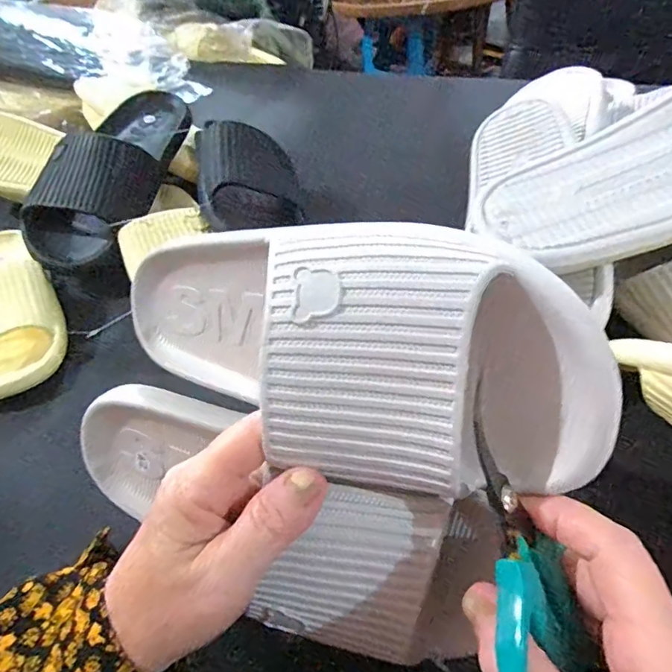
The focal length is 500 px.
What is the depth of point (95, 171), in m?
0.515
